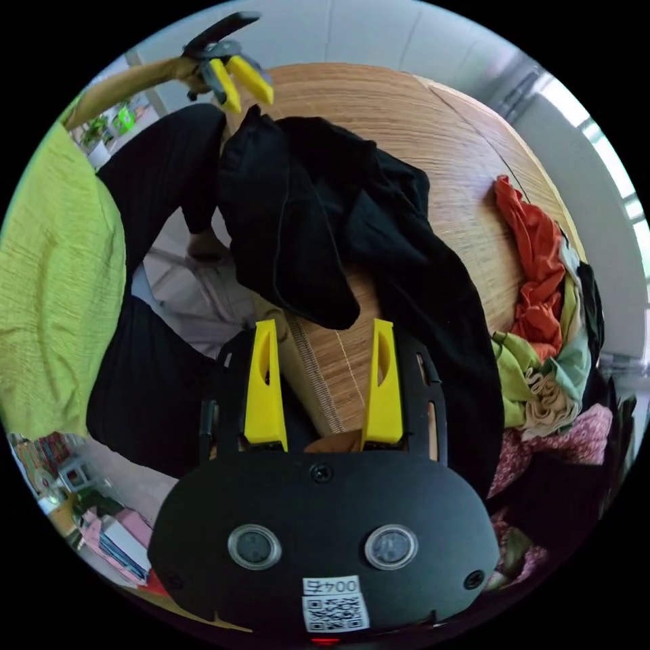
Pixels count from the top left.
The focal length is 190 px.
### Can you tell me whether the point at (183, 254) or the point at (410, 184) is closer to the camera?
The point at (410, 184).

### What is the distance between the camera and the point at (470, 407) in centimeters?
27.5 cm.

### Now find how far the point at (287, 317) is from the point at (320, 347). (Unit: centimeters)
7.1 cm.

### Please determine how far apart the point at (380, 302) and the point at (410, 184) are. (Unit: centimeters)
24.7 cm.

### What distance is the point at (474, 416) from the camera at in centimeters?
27.0 cm.

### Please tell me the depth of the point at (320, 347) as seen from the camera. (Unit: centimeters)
29.5 cm.

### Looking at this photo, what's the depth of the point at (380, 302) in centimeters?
30.4 cm.

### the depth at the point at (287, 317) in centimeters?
29.5 cm.

